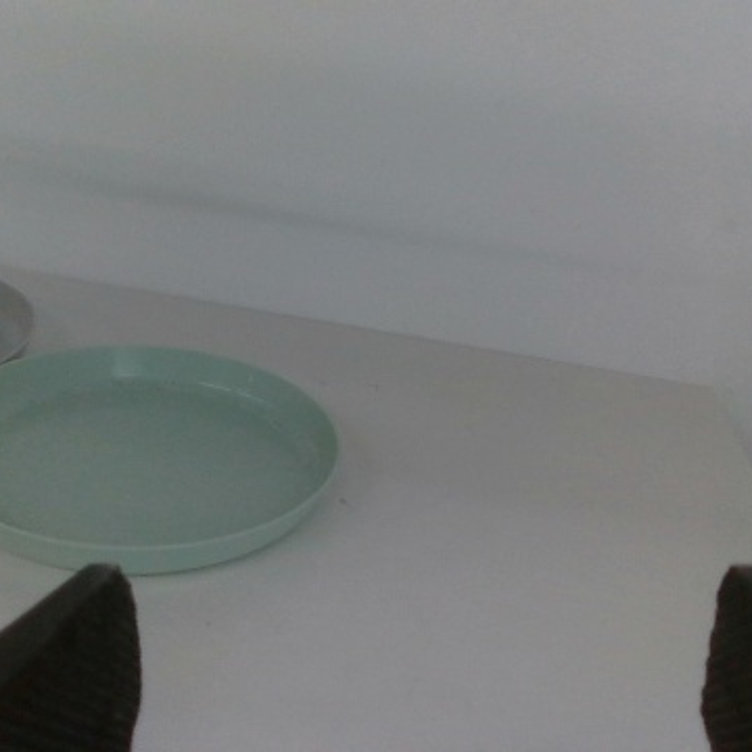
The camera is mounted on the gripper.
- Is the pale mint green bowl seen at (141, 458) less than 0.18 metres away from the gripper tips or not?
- no
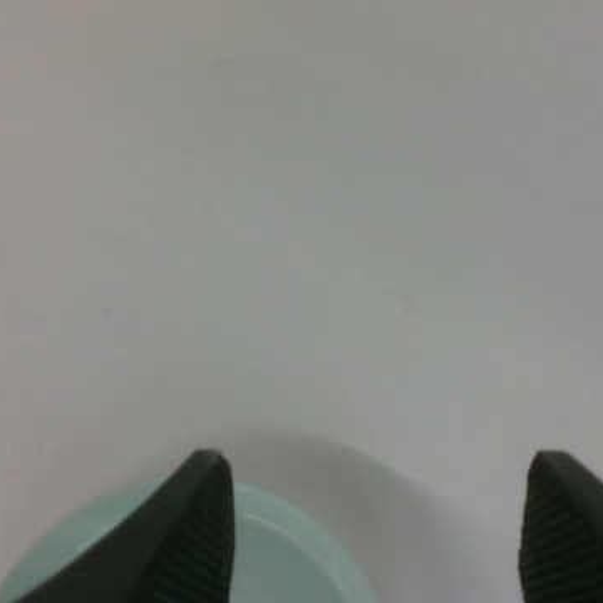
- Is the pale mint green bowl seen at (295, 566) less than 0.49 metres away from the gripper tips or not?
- yes
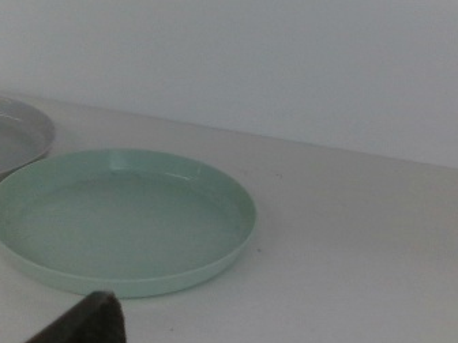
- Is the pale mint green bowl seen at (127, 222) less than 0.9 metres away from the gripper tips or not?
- yes
